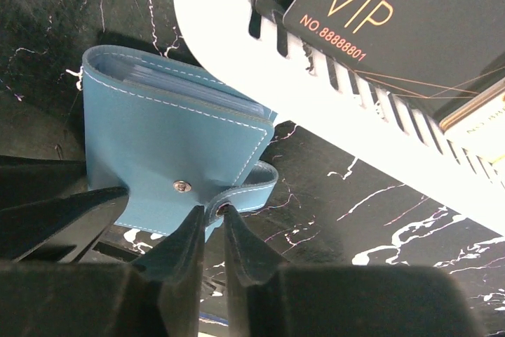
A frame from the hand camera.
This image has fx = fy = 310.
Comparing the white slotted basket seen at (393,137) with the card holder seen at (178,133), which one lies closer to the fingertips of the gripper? The card holder
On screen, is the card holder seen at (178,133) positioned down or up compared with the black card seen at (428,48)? Down
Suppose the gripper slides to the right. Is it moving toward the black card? Yes
